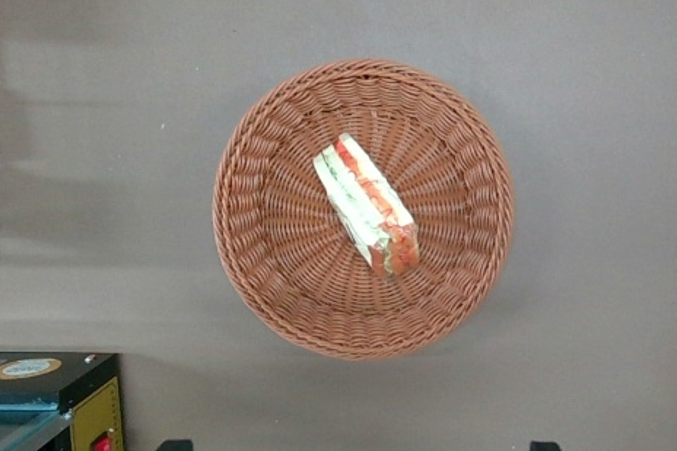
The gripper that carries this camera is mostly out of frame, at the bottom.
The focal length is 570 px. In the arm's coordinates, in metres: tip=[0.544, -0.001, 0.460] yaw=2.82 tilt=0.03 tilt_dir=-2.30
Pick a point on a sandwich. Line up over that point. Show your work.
Sandwich: pixel (366, 206)
Going straight down, the gripper lands at: (388, 271)
Error right in the picture ≈ -0.018 m
Error up in the picture ≈ 0.060 m
Picture right, in the arm's axes = (cos(yaw), sin(yaw)) = (cos(2.82), sin(2.82)) = (-0.949, 0.316)
Picture up, in the arm's axes = (-sin(yaw), cos(yaw)) = (-0.316, -0.949)
Move = error right * picture right + error up * picture up = -0.018 * (-0.949, 0.316) + 0.060 * (-0.316, -0.949) = (-0.002, -0.063) m
New position = tip + move = (0.544, -0.001) + (-0.002, -0.063) = (0.542, -0.064) m
Distance to move = sqrt((-0.002)^2 + (-0.063)^2) = 0.063 m
Already lined up (within 0.02 m)? 0.063 >= 0.02, so no
